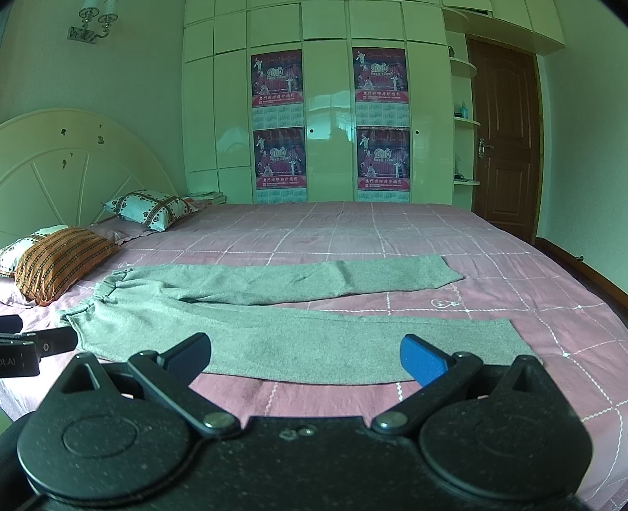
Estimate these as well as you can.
Report the point-to-point distance between the point at column 368, row 23 and the point at column 425, row 272. I need it in centimeters. -> Approx. 203 cm
Camera distance of the point at column 301, row 319, in centimeters? -> Approx. 51 cm
Please tell me the depth of the point at column 210, row 314 as seen from the camera. I need it in centimeters. -> Approx. 52 cm
